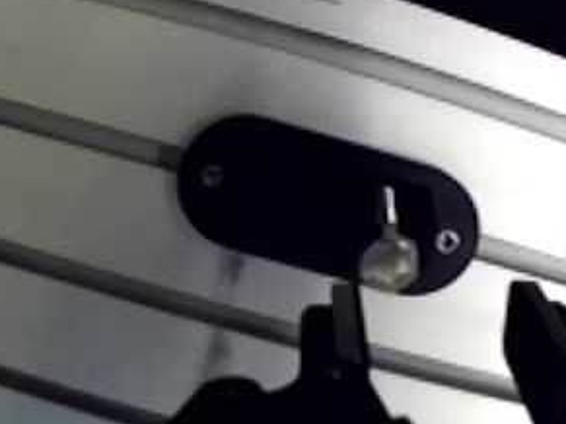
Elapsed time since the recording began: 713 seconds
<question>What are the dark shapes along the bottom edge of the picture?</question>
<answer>They appear to be the black fingers of a gripper.</answer>
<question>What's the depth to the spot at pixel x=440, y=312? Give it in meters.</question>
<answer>0.266</answer>
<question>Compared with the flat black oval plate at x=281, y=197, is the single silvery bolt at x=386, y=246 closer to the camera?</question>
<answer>yes</answer>
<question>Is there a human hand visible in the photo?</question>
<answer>No, there is no human hand visible in the photo.</answer>
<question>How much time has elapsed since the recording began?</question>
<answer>713 seconds</answer>
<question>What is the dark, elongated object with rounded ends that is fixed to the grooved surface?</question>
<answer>A black oval plate</answer>
